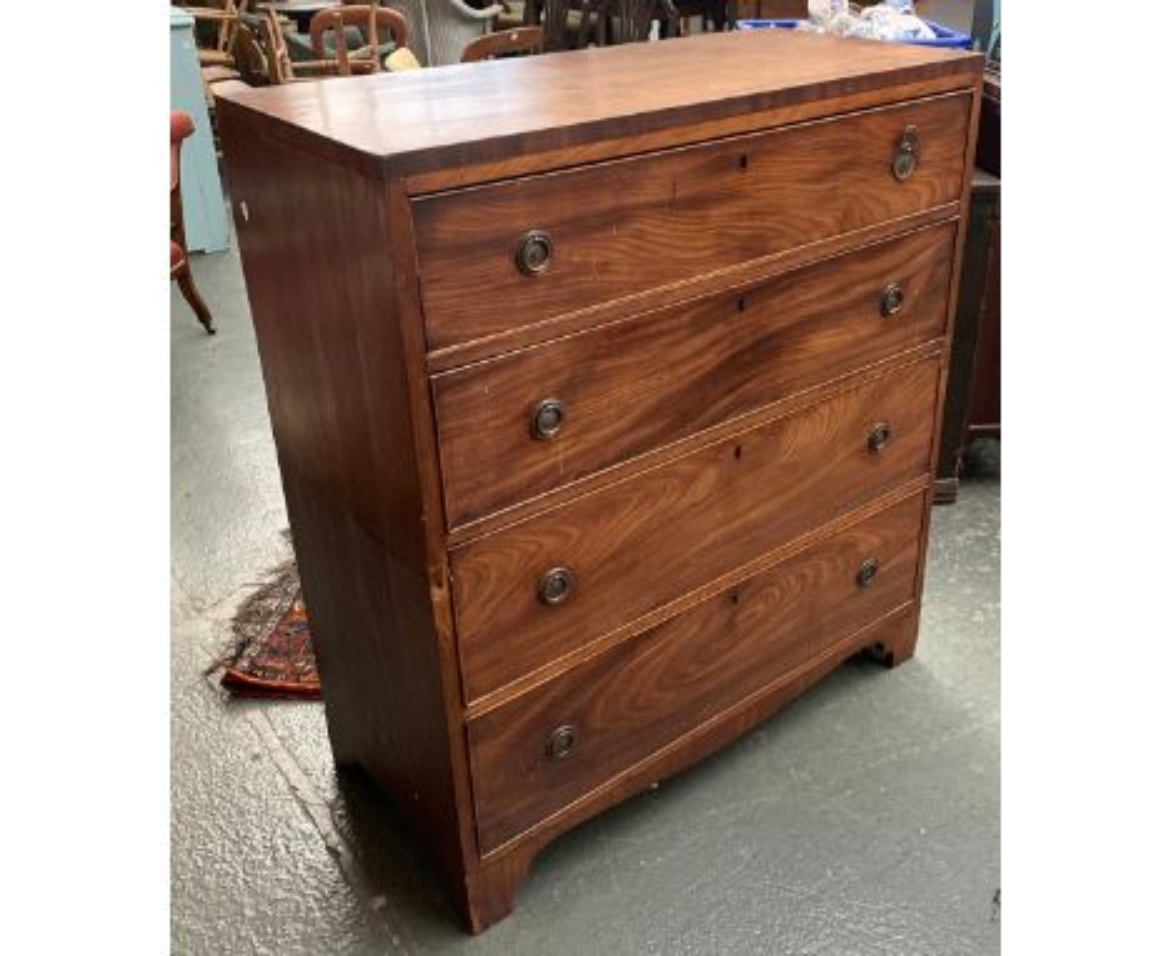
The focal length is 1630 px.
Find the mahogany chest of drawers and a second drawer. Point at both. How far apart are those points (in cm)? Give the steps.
Mahogany chest of drawers: at (601, 399), depth ≈ 221.4 cm
Second drawer: at (679, 369), depth ≈ 228.7 cm
Gap in the image plane ≈ 11.9 cm
Depth gap = 228.7 - 221.4 = 7.3 cm
Straight-line distance = √(gap in the image plane² + depth gap²) = √(11.9² + 7.3²) = 14.0 cm
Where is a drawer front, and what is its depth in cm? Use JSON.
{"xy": [674, 213], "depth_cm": 217.2}
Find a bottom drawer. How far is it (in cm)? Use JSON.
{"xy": [684, 671], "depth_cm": 255.3}
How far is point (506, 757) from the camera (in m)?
2.350
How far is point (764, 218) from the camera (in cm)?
227.9
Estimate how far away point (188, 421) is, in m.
4.085
